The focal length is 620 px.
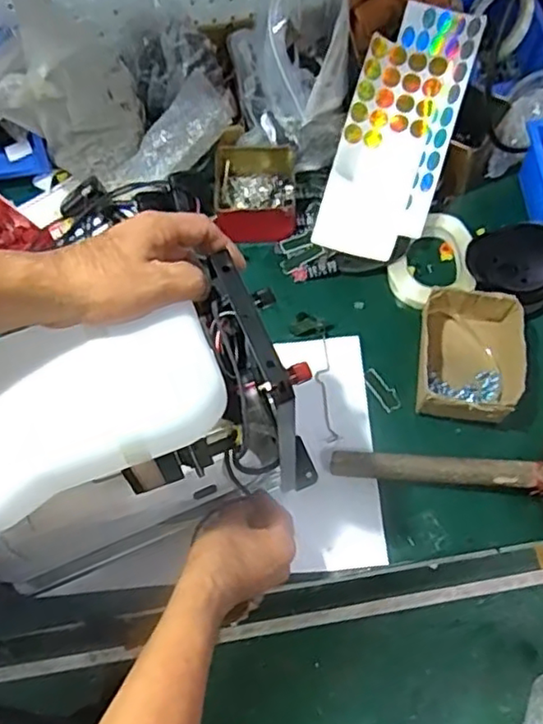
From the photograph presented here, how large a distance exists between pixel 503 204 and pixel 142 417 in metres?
0.636

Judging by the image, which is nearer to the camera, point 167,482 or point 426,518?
point 167,482

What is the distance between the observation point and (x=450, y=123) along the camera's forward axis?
78.8 cm

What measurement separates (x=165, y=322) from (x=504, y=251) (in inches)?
18.54

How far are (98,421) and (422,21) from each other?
25.86 inches

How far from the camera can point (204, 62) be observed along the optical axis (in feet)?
2.836

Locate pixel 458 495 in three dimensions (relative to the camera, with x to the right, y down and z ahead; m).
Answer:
(0.201, 0.144, 0.650)

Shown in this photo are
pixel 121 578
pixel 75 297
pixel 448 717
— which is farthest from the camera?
pixel 448 717

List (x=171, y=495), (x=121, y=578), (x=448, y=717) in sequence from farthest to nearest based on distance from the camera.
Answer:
(x=448, y=717) > (x=121, y=578) > (x=171, y=495)

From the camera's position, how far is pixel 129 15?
2.961 ft

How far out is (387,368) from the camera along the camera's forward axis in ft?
2.415

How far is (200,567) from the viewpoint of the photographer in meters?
0.492

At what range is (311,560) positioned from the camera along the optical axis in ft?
2.063

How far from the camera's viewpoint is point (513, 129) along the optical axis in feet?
2.677

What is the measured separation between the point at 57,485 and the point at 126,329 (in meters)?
0.120

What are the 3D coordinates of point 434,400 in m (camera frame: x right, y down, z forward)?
(0.173, 0.044, 0.658)

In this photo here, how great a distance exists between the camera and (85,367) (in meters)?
0.449

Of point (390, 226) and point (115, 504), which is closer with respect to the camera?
point (115, 504)

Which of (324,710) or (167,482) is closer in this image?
(167,482)

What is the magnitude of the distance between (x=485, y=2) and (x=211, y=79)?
0.392 metres

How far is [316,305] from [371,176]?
0.177 m

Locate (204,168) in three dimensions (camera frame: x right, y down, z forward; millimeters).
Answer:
(-85, -239, 845)

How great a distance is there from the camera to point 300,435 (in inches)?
27.20
